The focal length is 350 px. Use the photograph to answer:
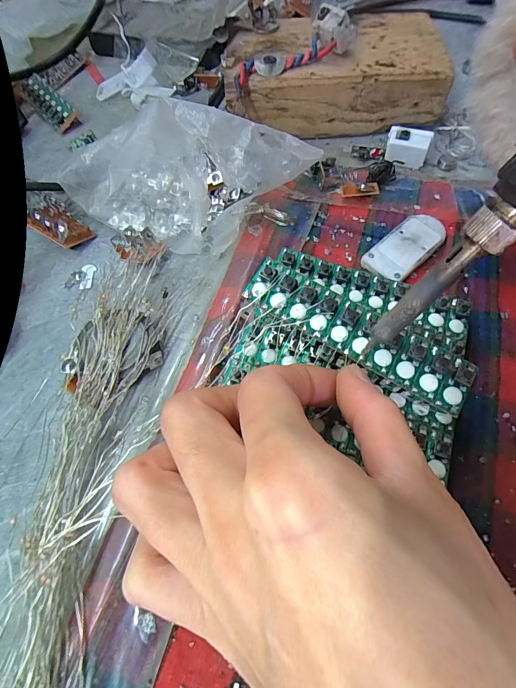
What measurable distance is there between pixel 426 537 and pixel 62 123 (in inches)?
12.95

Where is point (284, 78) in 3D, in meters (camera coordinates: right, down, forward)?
(0.016, -0.163, 0.211)

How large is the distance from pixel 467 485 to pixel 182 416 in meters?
0.121

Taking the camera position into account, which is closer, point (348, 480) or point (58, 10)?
point (348, 480)

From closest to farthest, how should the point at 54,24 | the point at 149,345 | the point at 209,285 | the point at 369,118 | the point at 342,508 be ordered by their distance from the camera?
the point at 342,508
the point at 149,345
the point at 209,285
the point at 369,118
the point at 54,24

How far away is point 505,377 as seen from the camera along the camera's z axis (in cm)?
16.0

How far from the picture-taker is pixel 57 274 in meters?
0.203

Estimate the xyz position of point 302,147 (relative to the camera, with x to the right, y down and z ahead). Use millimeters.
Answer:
(24, -105, 184)

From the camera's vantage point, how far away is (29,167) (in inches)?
9.69

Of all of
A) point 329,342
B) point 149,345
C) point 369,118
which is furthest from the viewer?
point 369,118

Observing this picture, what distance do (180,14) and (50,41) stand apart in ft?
0.363

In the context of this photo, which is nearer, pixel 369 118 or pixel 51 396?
pixel 51 396

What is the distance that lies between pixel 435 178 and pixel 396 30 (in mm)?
109

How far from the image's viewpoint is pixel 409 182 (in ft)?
0.718

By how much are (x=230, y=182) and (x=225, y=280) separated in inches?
2.00

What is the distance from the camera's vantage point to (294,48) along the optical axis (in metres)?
0.226

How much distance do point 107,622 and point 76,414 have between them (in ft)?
0.250

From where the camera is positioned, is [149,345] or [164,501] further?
[149,345]

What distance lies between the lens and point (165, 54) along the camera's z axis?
286 mm

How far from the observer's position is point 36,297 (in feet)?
0.646

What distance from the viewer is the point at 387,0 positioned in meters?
0.322

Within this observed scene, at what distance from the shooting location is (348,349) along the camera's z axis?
0.451ft

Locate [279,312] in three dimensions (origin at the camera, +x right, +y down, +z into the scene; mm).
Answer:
(9, -13, 143)
